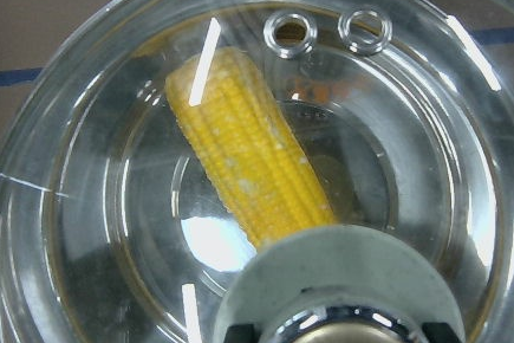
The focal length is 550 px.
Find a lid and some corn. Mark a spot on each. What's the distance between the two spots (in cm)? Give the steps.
Lid: pixel (131, 205), depth ≈ 27.0 cm
Corn: pixel (254, 161), depth ≈ 26.0 cm
Gap in the image plane ≈ 6.5 cm
Depth gap = 27.0 − 26.0 = 1.0 cm
Straight-line distance = √(gap in the image plane² + depth gap²) = √(6.5² + 1.0²) = 6.6 cm
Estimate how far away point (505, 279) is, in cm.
24.0
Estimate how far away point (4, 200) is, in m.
0.230
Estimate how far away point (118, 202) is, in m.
0.266
